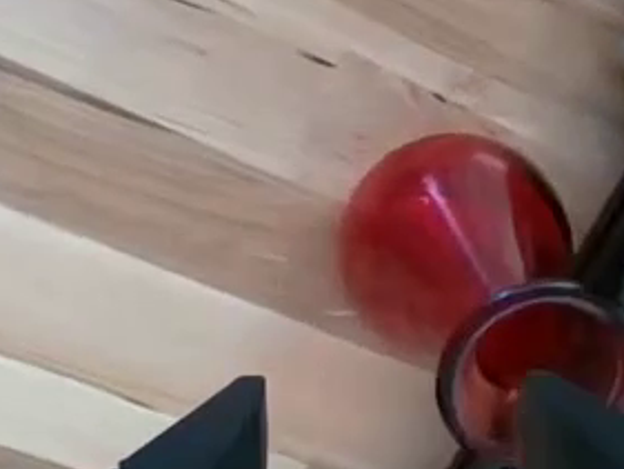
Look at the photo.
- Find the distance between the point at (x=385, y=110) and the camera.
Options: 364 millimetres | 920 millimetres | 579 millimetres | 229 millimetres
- 229 millimetres
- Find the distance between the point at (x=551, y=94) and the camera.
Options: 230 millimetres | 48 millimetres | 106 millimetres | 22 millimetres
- 230 millimetres
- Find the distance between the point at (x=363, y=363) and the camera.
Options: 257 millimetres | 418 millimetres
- 257 millimetres
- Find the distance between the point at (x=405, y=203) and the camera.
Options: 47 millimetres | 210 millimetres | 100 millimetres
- 210 millimetres
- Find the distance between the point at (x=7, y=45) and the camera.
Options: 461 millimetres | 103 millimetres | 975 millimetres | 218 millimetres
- 218 millimetres
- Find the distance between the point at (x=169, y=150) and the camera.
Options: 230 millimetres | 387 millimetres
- 230 millimetres
